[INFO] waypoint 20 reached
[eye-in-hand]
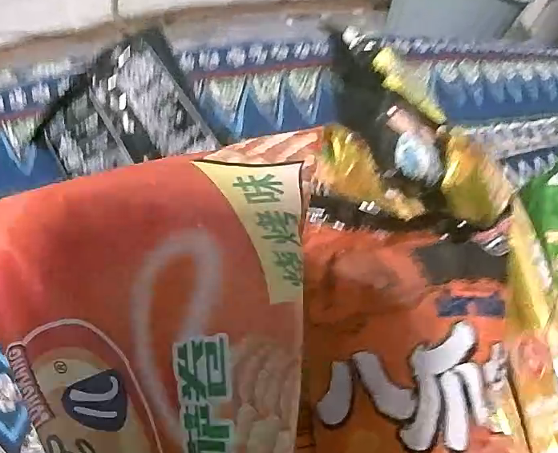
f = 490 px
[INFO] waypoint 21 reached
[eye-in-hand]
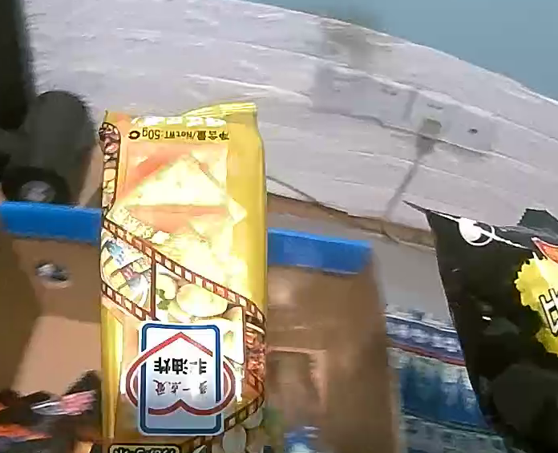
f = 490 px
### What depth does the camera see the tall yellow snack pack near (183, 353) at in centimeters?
9.9cm

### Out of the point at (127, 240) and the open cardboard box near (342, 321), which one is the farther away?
the open cardboard box near (342, 321)

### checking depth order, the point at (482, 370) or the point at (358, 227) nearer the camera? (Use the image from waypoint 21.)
the point at (482, 370)

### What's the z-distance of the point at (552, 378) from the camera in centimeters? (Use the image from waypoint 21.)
11.9cm

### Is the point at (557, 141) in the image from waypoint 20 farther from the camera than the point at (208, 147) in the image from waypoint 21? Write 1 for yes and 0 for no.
1

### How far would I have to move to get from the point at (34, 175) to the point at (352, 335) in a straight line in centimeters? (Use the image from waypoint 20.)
19.0cm

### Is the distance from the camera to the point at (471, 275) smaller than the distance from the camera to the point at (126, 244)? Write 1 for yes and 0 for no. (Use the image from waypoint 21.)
0

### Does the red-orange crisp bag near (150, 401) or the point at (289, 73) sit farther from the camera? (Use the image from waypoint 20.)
the point at (289, 73)

